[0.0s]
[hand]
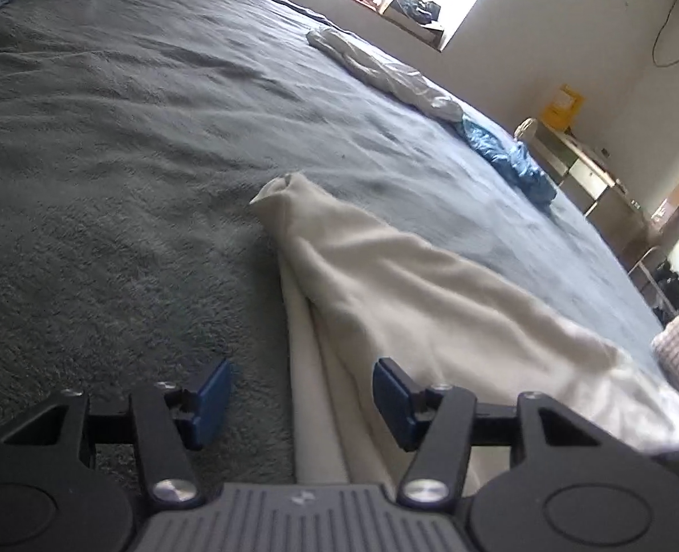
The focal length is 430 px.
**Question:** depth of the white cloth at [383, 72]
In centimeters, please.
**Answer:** ~77.4 cm.

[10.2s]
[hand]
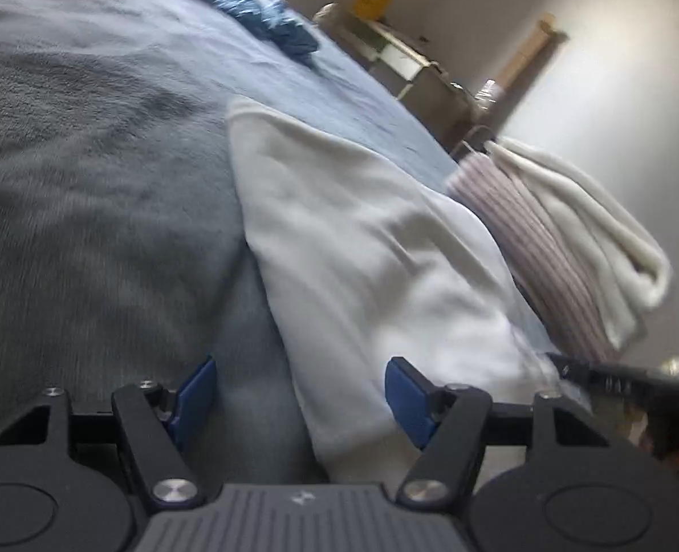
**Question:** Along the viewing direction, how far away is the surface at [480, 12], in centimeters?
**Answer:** ~212.0 cm.

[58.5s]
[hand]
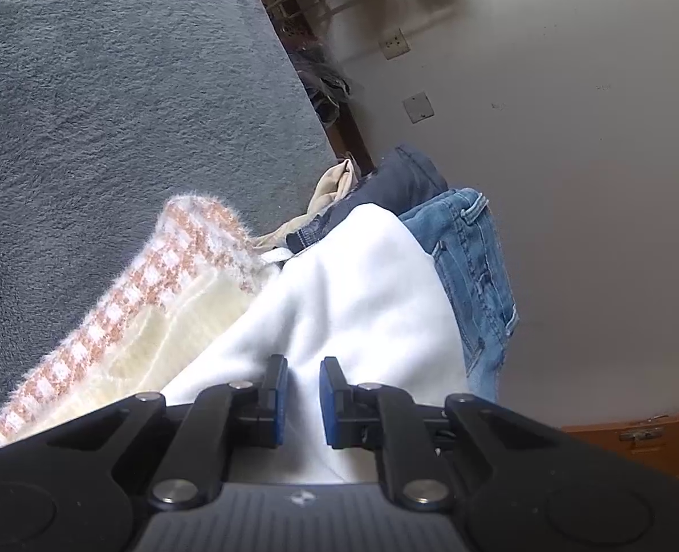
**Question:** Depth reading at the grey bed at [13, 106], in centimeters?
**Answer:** ~17.9 cm.

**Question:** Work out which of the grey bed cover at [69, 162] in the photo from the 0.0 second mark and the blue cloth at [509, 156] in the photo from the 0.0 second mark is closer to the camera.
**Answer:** The grey bed cover.

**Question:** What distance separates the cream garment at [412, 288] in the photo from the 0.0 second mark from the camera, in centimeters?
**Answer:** ~23.3 cm.

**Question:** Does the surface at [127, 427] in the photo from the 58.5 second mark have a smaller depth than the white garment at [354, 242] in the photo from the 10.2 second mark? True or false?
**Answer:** True.

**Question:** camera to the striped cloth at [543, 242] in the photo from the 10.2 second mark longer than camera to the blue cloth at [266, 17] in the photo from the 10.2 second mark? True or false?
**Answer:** False.

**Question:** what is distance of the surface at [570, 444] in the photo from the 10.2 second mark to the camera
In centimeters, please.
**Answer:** ~8.0 cm.

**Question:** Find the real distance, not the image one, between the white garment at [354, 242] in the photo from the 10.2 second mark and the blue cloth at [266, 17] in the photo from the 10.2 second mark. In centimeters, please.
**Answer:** ~65.6 cm.

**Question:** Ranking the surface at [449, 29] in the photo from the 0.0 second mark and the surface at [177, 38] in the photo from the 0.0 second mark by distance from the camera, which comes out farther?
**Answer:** The surface at [449, 29] in the photo from the 0.0 second mark.

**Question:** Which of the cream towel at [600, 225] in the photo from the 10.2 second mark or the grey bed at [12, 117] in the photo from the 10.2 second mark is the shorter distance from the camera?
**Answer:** The grey bed.

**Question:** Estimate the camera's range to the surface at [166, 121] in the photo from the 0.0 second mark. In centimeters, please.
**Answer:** ~28.1 cm.

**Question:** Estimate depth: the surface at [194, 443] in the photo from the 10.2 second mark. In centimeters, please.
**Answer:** ~12.8 cm.

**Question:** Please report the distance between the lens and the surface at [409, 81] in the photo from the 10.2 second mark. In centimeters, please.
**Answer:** ~186.4 cm.

